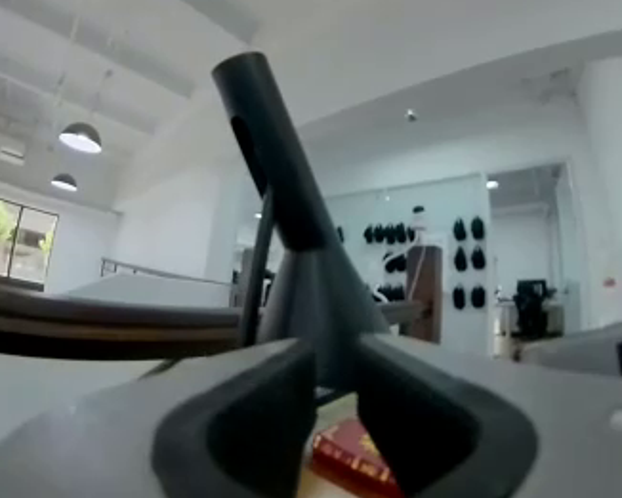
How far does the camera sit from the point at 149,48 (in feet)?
9.776

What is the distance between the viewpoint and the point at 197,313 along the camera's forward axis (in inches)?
18.27

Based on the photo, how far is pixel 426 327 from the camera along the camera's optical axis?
132.1 cm

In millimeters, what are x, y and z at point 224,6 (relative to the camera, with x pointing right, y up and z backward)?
(-996, 2593, -2393)

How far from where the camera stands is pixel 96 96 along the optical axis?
148.25 inches

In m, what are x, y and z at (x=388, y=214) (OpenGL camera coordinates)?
(1.035, 0.445, -3.749)

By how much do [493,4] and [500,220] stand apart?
19.149ft

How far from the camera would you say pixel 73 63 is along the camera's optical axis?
296.8 cm

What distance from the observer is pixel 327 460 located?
0.522m

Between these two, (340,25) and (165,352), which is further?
(340,25)

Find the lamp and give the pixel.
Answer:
(308, 266)

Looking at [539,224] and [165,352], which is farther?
[539,224]

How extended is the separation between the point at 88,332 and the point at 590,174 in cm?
380.3

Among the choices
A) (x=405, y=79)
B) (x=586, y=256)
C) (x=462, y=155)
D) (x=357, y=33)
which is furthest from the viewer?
(x=462, y=155)

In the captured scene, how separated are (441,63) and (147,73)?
3.938 metres

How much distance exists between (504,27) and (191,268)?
367.0 cm

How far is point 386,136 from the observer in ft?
12.340

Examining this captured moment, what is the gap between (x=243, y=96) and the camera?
0.595 ft
